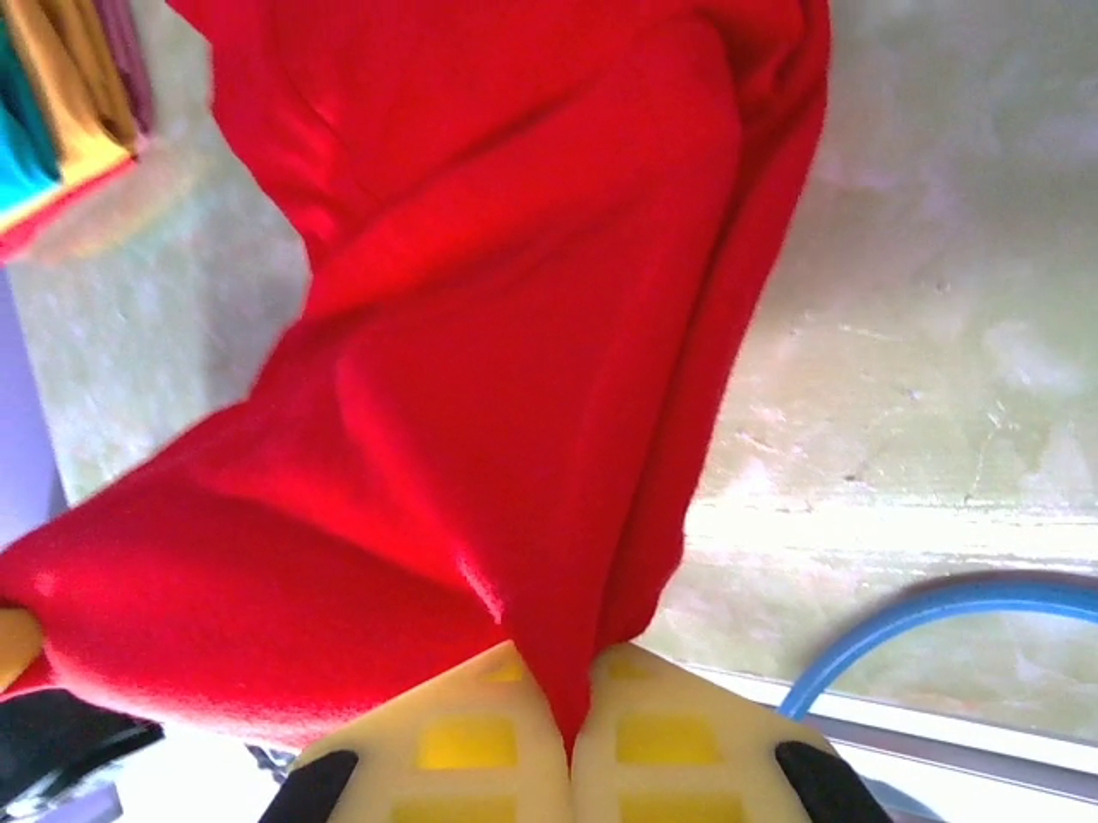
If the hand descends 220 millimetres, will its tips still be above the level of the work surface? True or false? false
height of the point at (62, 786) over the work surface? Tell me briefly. Its height is 124 millimetres.
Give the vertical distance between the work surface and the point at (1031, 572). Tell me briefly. It's 0 millimetres up.
